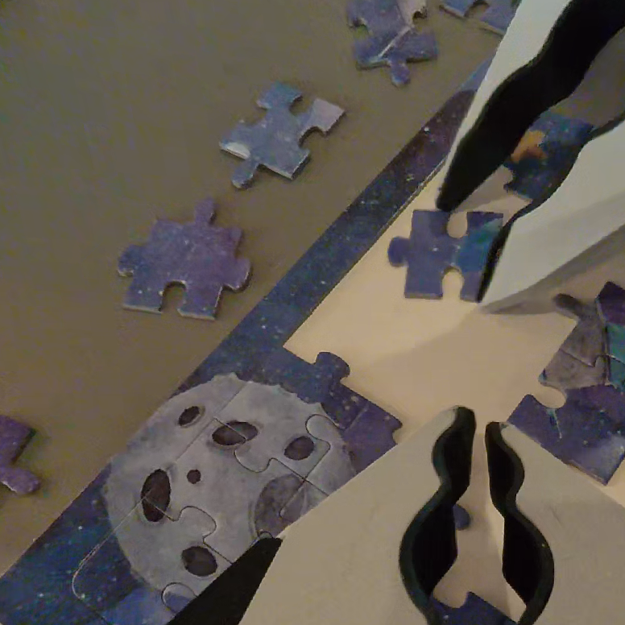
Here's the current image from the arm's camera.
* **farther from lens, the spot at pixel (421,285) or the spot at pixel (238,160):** spot at pixel (238,160)
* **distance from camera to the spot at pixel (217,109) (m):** 0.251
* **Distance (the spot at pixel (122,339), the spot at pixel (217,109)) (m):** 0.087
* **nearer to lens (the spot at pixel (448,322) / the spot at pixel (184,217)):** spot at pixel (448,322)
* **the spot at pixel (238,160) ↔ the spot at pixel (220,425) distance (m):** 0.091
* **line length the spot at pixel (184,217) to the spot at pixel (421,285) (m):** 0.077
